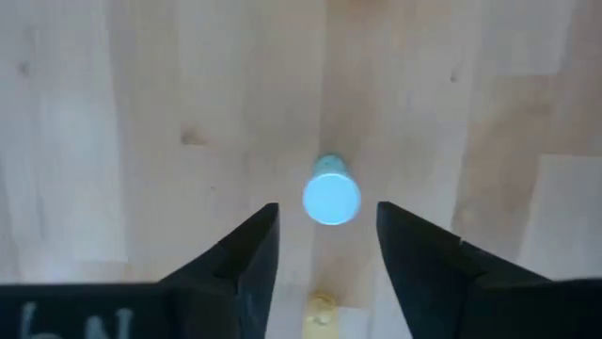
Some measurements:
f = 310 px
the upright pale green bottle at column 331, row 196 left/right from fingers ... 0.2 inches right.
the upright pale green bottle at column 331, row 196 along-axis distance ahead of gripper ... 1.5 inches.
